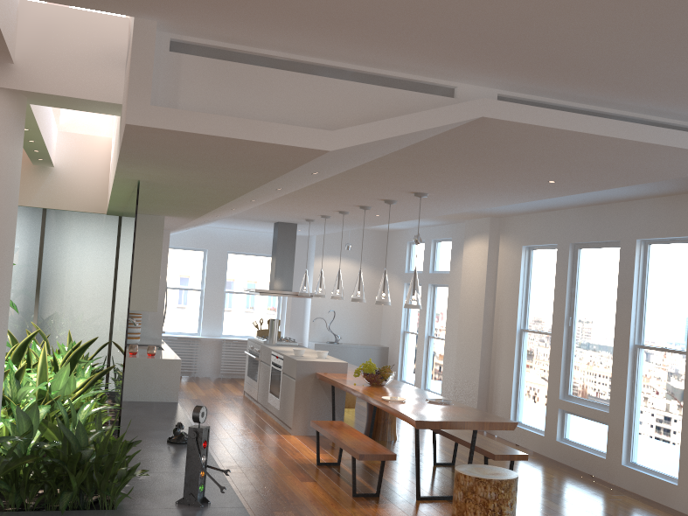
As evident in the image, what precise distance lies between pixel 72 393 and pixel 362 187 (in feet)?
9.22

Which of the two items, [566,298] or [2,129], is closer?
[2,129]

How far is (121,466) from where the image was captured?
4525 mm

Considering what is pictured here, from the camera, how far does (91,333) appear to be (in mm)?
8360

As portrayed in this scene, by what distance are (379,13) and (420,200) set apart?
4283 millimetres

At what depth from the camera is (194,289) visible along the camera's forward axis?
13.2m

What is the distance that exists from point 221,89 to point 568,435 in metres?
6.15

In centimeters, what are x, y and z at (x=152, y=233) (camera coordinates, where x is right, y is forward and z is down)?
(-195, 792, -25)

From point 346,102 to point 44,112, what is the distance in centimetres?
363

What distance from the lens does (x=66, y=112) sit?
8.38m

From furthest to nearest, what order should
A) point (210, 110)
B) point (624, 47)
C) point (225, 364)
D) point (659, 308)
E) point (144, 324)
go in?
point (225, 364) > point (144, 324) > point (659, 308) > point (210, 110) > point (624, 47)

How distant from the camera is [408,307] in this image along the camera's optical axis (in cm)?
655

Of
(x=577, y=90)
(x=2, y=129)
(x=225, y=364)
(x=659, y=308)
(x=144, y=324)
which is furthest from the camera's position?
(x=225, y=364)

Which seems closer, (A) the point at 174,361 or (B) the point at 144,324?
(A) the point at 174,361

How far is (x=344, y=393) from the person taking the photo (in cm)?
875

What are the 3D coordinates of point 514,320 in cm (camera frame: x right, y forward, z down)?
(205, 929, 75)

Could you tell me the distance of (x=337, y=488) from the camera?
6422mm

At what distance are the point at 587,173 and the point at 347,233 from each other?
846cm

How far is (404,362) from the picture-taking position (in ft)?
41.4

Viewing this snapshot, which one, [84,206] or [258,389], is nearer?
[84,206]

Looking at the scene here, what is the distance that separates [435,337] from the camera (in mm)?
11507

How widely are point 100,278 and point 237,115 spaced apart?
5449 mm

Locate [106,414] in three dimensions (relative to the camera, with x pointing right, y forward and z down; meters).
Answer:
(-1.63, 5.30, 1.07)
